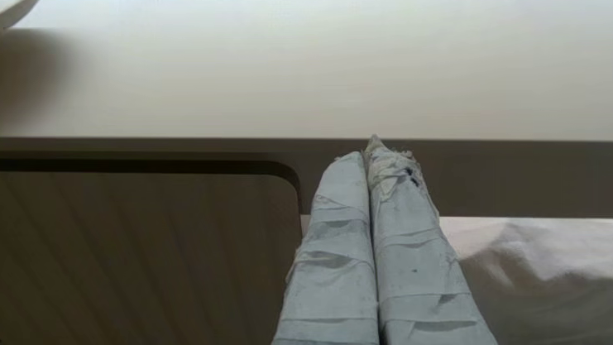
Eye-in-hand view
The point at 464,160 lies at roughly 15 in from the camera.
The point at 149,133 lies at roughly 15 in from the camera.
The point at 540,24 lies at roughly 19 in from the camera.
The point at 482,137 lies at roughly 15 in from the camera.
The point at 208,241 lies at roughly 19 in from the camera.
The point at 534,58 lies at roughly 17 in from the camera.
